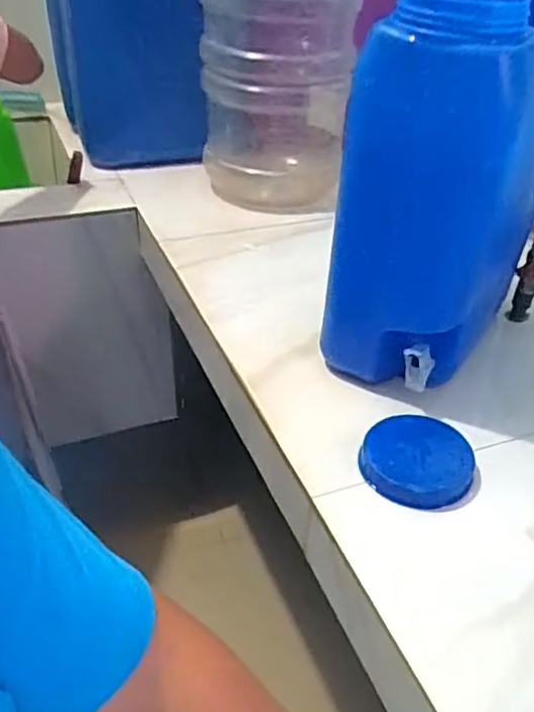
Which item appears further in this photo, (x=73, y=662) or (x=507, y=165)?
(x=507, y=165)

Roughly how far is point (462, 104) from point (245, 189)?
657 mm

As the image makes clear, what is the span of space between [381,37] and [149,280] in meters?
0.72

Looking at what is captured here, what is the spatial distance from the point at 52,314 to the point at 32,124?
0.62m

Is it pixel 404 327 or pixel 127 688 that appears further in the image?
pixel 404 327

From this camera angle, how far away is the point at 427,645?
1.740ft

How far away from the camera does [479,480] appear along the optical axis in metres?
0.67

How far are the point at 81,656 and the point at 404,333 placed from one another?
53.7 cm

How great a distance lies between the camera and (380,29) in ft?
1.95

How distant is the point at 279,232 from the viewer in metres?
1.19

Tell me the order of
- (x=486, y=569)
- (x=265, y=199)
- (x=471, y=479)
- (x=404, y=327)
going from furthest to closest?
(x=265, y=199) → (x=404, y=327) → (x=471, y=479) → (x=486, y=569)

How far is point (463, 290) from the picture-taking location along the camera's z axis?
27.31 inches

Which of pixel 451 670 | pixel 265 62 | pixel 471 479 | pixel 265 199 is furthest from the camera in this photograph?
pixel 265 199

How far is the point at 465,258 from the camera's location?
684 millimetres

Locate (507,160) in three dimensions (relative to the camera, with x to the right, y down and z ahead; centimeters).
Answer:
(22.9, -18.2, 63.0)

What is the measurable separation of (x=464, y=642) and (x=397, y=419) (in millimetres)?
260

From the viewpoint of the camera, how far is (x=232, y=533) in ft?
5.58

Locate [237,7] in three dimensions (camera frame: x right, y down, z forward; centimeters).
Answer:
(-4.3, -53.1, 106.4)

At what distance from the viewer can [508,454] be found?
710 millimetres

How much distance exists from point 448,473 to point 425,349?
15.6 cm

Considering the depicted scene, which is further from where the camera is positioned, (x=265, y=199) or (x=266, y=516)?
(x=266, y=516)

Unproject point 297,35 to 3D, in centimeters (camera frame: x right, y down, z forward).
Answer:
(5.1, -50.4, 109.2)

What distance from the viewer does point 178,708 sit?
315 mm
